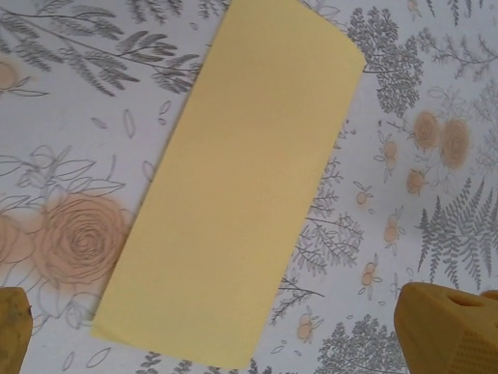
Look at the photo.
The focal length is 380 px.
Give me the longest visible dimension of the yellow paper at x=190, y=295. 0.206 meters
What's the z-distance of the yellow paper at x=190, y=295 from the camera? 0.199 meters
